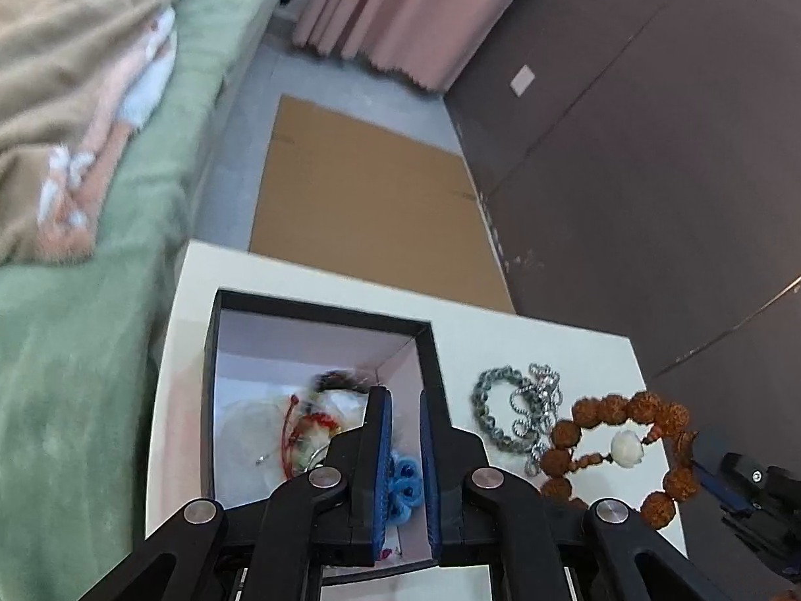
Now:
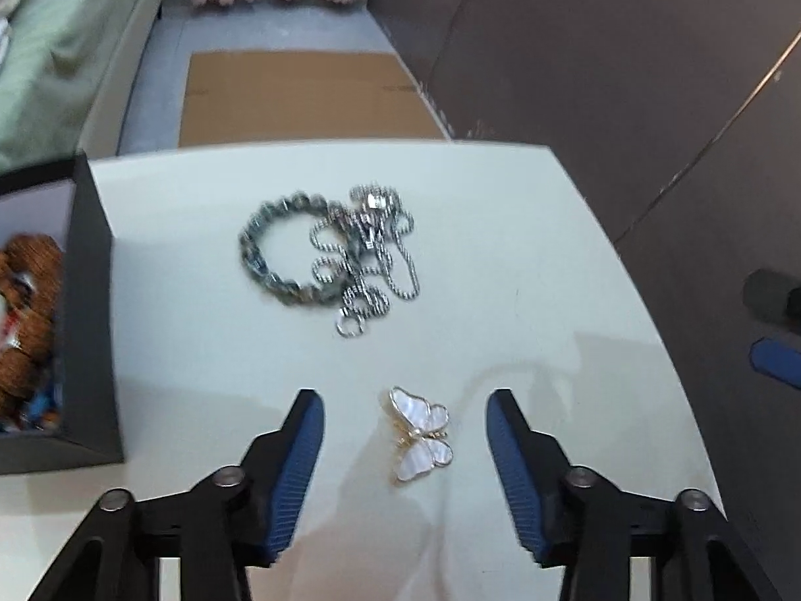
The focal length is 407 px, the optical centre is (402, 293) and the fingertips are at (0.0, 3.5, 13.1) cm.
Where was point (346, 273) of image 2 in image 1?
[535, 434]
